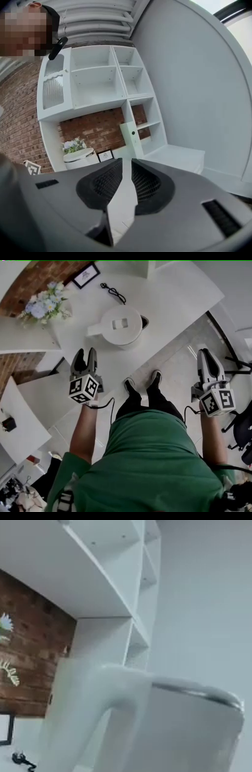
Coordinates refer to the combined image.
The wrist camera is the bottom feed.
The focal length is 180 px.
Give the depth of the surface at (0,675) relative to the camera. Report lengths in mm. 509 millimetres
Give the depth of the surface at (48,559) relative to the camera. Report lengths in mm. 415 millimetres
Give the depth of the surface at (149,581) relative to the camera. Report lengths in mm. 1046 millimetres
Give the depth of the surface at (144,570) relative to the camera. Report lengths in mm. 968 millimetres
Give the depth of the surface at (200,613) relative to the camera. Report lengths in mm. 1312 millimetres
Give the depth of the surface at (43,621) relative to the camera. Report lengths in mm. 698 millimetres
